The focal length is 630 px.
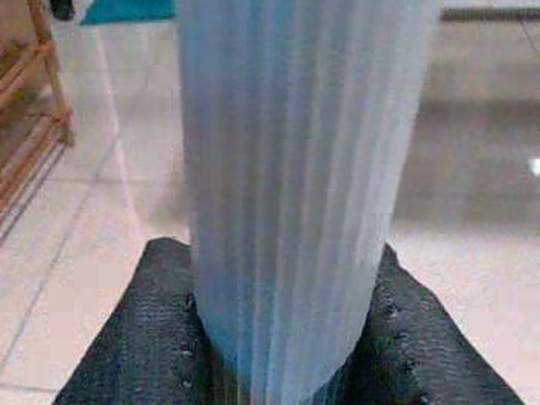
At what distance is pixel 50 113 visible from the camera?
4.846 feet

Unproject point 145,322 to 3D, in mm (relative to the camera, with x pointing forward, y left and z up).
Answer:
(65, 13, -13)

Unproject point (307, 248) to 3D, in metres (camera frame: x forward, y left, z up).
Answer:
(0.060, -0.004, -0.004)

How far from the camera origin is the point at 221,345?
0.07 meters

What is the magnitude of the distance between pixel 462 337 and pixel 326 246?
2.7 cm

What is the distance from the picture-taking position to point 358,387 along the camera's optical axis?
0.07 metres

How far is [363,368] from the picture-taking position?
0.07 metres

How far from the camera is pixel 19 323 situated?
1.04 metres

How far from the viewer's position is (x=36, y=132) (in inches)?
55.77

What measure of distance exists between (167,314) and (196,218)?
1.1 centimetres

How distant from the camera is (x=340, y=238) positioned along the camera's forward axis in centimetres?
6.0

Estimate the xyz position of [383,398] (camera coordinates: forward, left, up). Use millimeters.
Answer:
(68, -12, -21)

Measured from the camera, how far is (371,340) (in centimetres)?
7.4

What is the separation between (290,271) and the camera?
0.203ft
